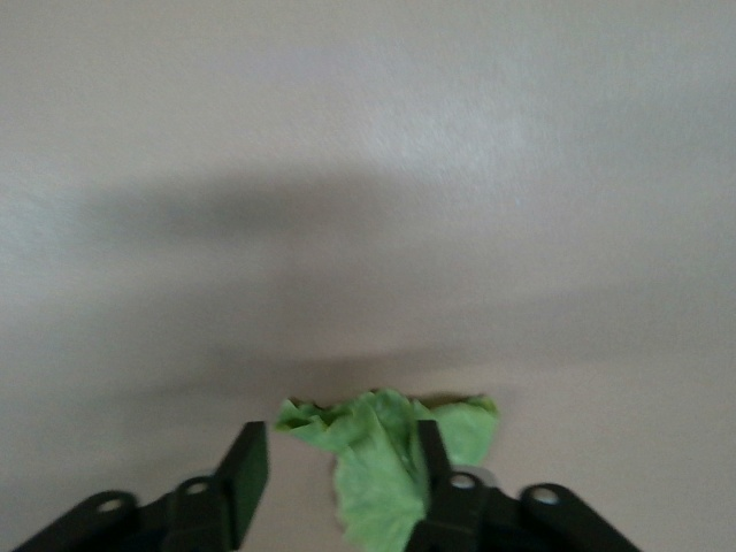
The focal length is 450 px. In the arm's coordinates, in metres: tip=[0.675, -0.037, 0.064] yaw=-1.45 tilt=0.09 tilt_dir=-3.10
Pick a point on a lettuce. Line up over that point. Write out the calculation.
Lettuce: pixel (385, 449)
Going straight down, the gripper lands at: (348, 372)
Gap right in the image ≈ 0.018 m
Gap up in the image ≈ -0.034 m
Image right, in the arm's axes = (cos(yaw), sin(yaw)) = (cos(-1.45), sin(-1.45)) = (0.121, -0.993)
Image up, in the arm's axes = (-sin(yaw), cos(yaw)) = (0.993, 0.121)
Move = gap right * image right + gap up * image up = 0.018 * (0.121, -0.993) + (-0.034) * (0.993, 0.121) = (-0.032, -0.022) m
New position = tip + move = (0.675, -0.037) + (-0.032, -0.022) = (0.643, -0.059) m
Distance to move = sqrt((-0.032)^2 + (-0.022)^2) = 0.039 m
Lined up already (within 0.02 m)? 0.039 >= 0.02, so no
